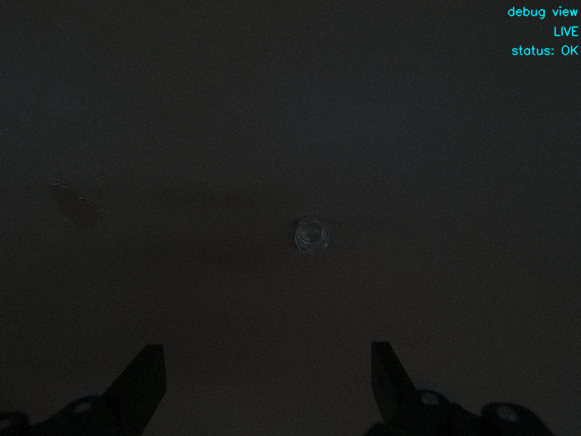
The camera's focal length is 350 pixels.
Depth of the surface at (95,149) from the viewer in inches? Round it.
around 21 inches
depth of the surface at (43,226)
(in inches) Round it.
around 22 inches
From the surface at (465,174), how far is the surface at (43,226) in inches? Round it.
around 27 inches
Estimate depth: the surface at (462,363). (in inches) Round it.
around 24 inches
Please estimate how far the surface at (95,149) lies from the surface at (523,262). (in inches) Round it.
around 28 inches
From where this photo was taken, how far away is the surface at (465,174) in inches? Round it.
around 22 inches
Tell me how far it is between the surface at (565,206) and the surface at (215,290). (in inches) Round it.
around 23 inches
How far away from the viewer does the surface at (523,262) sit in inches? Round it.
around 23 inches
